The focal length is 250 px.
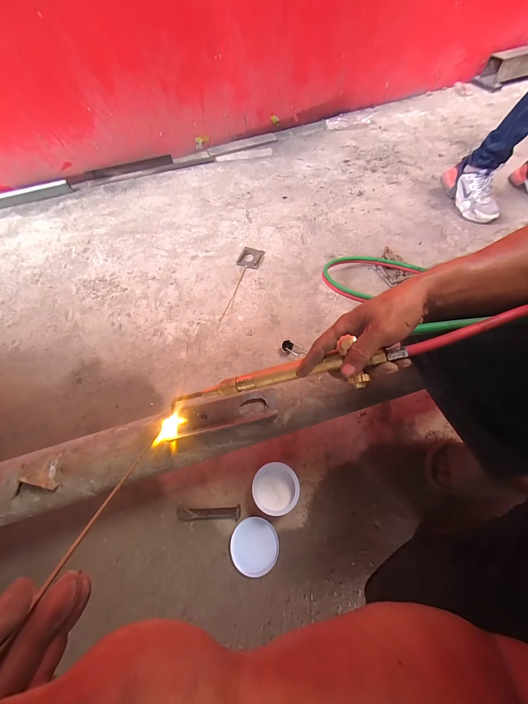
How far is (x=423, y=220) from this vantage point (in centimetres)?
101.7

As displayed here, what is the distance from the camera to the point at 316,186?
1157mm

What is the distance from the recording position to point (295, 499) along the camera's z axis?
1.767 feet

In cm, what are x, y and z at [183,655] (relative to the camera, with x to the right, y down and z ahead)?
(-3.2, 12.1, 10.1)

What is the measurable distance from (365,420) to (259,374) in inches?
17.35

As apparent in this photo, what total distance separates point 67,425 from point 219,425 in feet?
1.74

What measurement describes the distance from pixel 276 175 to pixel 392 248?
68.0 cm

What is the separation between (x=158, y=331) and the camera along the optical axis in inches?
33.07

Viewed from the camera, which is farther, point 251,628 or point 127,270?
point 127,270

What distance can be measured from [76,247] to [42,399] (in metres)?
0.67

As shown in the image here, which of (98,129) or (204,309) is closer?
(204,309)

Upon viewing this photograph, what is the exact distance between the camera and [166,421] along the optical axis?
0.46 meters

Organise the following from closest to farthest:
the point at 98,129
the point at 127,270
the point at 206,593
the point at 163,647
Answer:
the point at 163,647 → the point at 206,593 → the point at 127,270 → the point at 98,129

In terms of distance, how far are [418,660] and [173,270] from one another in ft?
3.44

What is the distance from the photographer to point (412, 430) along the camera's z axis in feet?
2.17

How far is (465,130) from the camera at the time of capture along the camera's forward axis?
4.201 ft

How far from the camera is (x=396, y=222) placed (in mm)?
1017

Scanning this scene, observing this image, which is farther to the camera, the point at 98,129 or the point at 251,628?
the point at 98,129

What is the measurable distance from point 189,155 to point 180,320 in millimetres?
1018

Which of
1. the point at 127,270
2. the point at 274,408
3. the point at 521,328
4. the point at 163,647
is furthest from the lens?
the point at 127,270

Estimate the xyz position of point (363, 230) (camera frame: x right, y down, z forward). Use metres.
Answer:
(0.398, -0.488, 1.010)

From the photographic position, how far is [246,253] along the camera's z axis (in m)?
0.98

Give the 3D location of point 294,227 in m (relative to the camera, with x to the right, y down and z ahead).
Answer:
(0.124, -0.518, 1.044)
